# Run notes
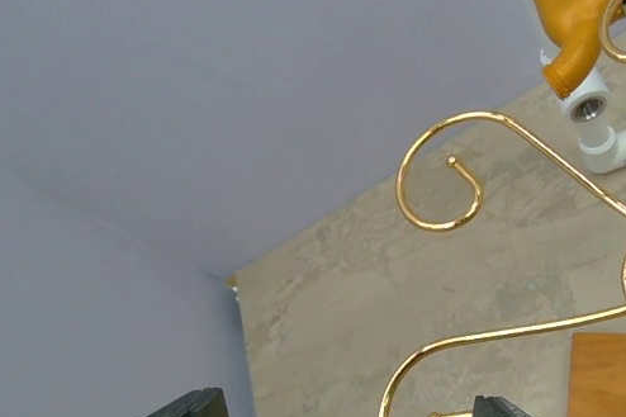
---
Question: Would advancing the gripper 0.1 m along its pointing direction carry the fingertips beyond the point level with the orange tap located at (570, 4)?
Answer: No.

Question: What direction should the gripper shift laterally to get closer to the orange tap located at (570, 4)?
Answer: Right.

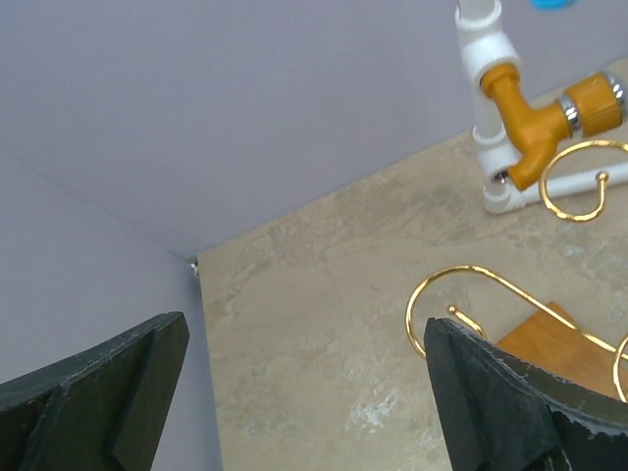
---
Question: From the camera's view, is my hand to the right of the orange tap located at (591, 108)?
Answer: No.

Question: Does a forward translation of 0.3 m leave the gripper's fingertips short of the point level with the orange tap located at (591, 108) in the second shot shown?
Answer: No.

